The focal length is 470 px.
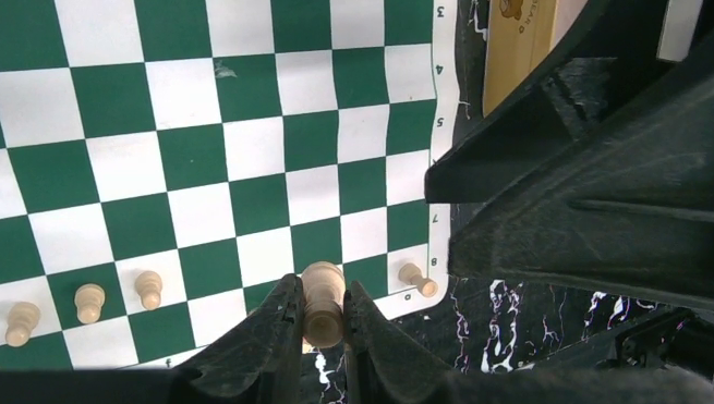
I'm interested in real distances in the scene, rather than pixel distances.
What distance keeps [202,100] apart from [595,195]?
0.22 meters

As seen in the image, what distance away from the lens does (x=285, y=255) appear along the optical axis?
0.32 metres

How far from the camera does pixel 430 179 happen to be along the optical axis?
7.13 inches

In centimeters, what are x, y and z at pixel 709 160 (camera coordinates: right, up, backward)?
(8.4, 1.0, -11.7)

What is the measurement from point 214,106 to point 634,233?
8.81 inches

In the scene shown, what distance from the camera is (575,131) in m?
0.18

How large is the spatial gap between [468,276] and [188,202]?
0.660 feet

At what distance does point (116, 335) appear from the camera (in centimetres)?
28.2

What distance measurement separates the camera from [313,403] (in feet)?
1.20

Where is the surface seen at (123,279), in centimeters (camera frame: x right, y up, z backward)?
(-14.2, -4.7, -27.5)

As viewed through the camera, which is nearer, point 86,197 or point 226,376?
point 226,376

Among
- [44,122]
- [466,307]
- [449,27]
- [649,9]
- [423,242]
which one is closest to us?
[649,9]

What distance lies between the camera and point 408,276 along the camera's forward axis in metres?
0.37

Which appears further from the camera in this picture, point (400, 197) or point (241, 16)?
point (400, 197)

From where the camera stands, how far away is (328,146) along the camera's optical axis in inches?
12.30

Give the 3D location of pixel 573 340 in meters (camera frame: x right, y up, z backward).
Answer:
(0.226, -0.145, -0.497)

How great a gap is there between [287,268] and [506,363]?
262mm

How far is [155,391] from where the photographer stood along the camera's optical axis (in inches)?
1.24

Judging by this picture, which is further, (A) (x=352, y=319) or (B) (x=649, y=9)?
(B) (x=649, y=9)

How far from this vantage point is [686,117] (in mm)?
113

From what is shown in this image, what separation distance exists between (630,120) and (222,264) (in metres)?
0.25

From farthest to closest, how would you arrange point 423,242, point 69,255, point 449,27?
point 423,242
point 449,27
point 69,255

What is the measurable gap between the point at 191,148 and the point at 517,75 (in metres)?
0.22
